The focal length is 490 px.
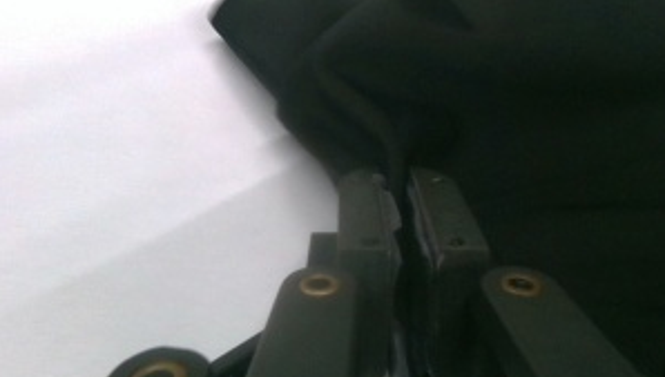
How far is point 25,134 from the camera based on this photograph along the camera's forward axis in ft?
0.408

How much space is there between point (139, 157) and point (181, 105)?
0.065 ft

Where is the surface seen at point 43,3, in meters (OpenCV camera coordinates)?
(-0.086, -0.055, 0.145)

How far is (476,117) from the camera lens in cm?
15.7

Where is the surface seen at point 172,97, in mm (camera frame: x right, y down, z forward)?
(-45, -26, 138)

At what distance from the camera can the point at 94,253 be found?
114 millimetres

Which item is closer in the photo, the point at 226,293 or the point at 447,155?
the point at 226,293

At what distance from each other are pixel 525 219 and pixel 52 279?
122 mm

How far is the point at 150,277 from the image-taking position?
11.4cm

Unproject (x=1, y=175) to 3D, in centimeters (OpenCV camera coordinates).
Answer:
(-8.0, -0.3, 11.8)

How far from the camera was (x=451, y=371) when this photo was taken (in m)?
0.079

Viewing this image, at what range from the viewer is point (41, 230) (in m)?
0.114

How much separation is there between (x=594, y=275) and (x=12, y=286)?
142mm

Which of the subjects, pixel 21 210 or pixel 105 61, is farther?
pixel 105 61

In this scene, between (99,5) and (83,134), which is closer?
(83,134)

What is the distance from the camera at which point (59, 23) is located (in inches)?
5.61

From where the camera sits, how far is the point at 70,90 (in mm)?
133

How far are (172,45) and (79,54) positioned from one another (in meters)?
0.026

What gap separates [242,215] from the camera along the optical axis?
4.96 inches

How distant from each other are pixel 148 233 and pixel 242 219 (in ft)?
0.074

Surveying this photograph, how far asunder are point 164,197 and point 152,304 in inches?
1.07
